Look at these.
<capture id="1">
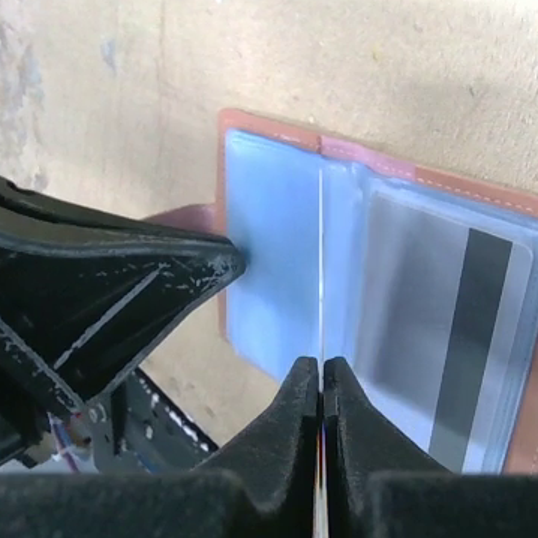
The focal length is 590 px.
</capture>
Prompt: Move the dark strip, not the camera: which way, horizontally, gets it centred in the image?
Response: left

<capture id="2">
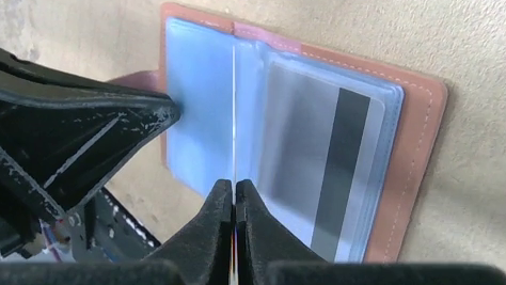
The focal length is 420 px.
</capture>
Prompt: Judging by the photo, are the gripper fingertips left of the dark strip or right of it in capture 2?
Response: left

